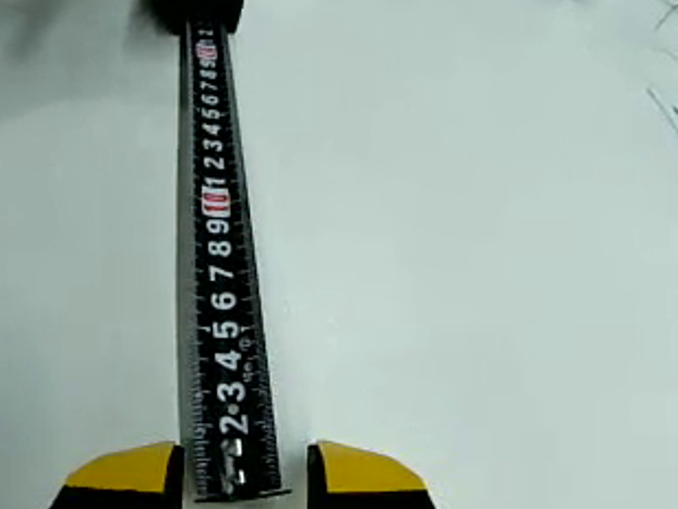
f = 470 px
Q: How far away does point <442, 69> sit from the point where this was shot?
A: about 263 mm
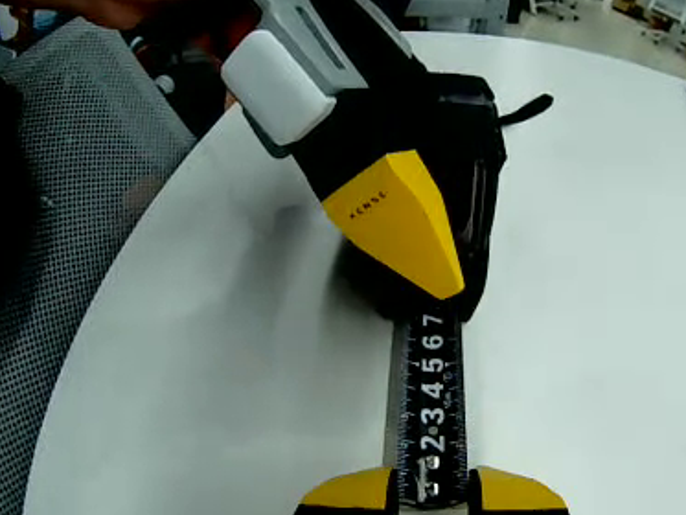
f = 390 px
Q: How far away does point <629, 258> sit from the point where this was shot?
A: about 173 mm
